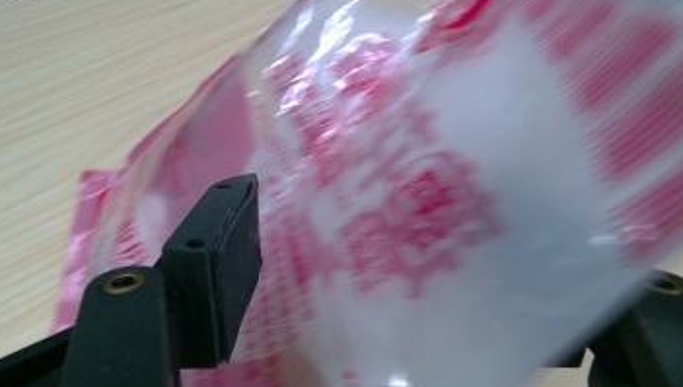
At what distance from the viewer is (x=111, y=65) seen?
275 millimetres

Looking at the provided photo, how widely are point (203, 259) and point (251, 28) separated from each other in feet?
0.86

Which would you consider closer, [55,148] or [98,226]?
[98,226]

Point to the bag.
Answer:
(473, 197)

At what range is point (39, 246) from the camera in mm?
184

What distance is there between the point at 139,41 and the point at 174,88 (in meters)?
0.07

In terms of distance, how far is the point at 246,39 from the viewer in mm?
287

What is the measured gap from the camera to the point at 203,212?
0.08 m

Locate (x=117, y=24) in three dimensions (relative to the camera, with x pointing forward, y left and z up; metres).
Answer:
(0.309, 0.163, 0.123)

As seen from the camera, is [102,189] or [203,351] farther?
[102,189]

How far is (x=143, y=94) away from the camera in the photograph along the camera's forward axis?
25.3cm

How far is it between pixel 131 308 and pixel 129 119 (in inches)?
8.11

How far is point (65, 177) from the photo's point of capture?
211 mm

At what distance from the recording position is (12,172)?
0.706 feet

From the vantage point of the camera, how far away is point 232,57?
0.27 metres

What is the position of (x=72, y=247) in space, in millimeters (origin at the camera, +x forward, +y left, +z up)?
(183, 118, -24)

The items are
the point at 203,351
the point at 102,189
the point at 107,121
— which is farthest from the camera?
the point at 107,121

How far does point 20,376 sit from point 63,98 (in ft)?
0.80
